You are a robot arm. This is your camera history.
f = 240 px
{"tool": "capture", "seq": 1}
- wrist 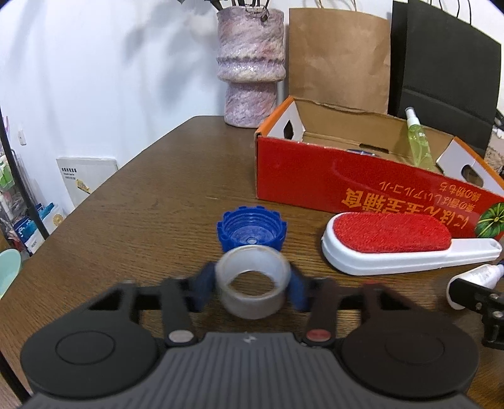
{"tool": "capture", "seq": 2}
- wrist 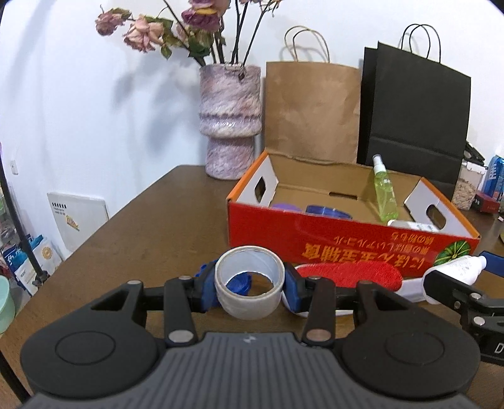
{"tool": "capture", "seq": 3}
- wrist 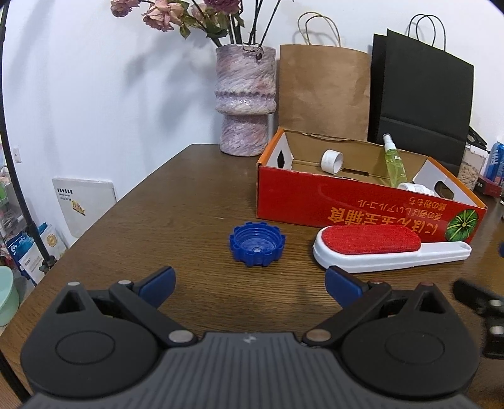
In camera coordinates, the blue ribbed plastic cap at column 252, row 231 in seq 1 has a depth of 7.4 inches.
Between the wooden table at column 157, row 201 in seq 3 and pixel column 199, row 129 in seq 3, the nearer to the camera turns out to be the wooden table at column 157, row 201 in seq 3.
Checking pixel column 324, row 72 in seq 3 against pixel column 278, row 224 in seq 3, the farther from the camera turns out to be pixel column 324, row 72 in seq 3.
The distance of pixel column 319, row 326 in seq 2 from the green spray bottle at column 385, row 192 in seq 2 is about 14.3 inches.
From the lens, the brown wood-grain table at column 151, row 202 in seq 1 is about 9.6 inches away.
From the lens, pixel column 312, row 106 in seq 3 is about 18.2 inches away.
